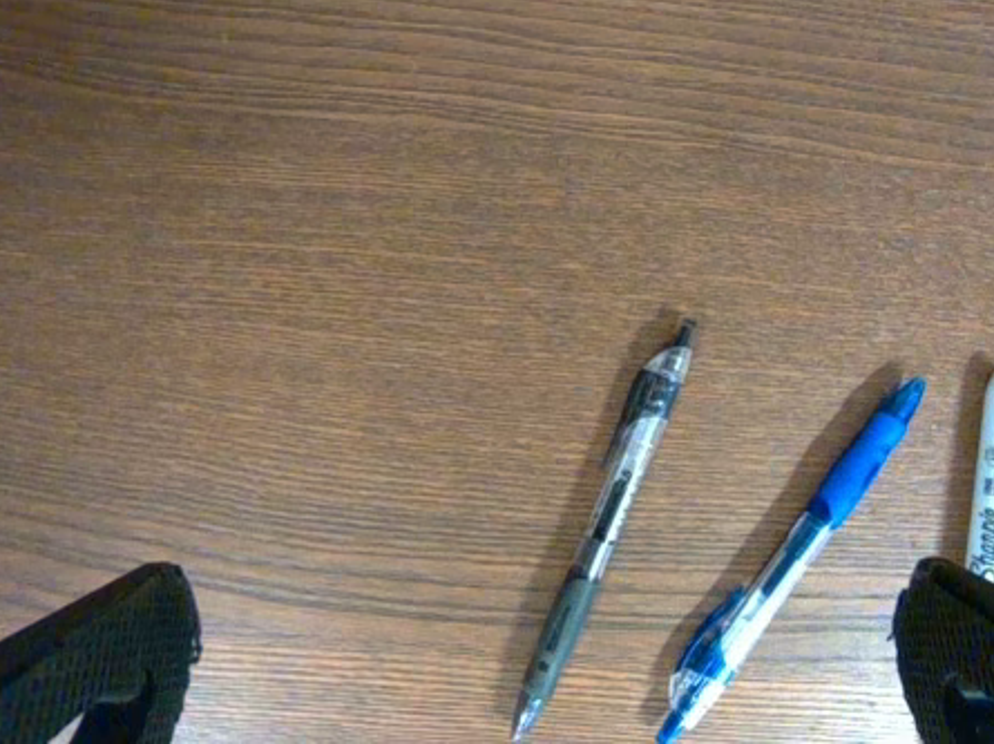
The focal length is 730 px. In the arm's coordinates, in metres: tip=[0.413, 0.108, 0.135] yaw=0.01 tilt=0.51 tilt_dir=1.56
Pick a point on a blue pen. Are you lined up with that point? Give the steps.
Blue pen: pixel (727, 635)
Spot straight below the gripper: (547, 472)
Offset right in the picture ≈ 0.057 m
Offset up in the picture ≈ -0.051 m
Picture right, in the arm's axes = (cos(yaw), sin(yaw)) = (cos(0.01), sin(0.01)) = (1.000, 0.010)
Picture up, in the arm's axes = (-sin(yaw), cos(yaw)) = (-0.010, 1.000)
Move = offset right × picture right + offset up × picture up = 0.057 × (1.000, 0.010) + (-0.051) × (-0.010, 1.000) = (0.058, -0.050) m
New position = tip + move = (0.413, 0.108) + (0.058, -0.050) = (0.471, 0.058) m
Length of the move = √(0.058² + (-0.050)²) = 0.077 m
Lined up (within 0.02 m)? 0.077 ≥ 0.02, so no
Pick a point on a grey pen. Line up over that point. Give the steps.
Grey pen: pixel (653, 394)
Spot straight below the gripper: (547, 472)
Offset right in the picture ≈ 0.033 m
Offset up in the picture ≈ 0.026 m
Picture right, in the arm's axes = (cos(yaw), sin(yaw)) = (cos(0.01), sin(0.01)) = (1.000, 0.010)
Picture up, in the arm's axes = (-sin(yaw), cos(yaw)) = (-0.010, 1.000)
Move = offset right × picture right + offset up × picture up = 0.033 × (1.000, 0.010) + 0.026 × (-0.010, 1.000) = (0.033, 0.026) m
New position = tip + move = (0.413, 0.108) + (0.033, 0.026) = (0.446, 0.134) m
Length of the move = √(0.033² + 0.026²) = 0.042 m
Lined up to begin with (within 0.02 m)? 0.042 ≥ 0.02, so no
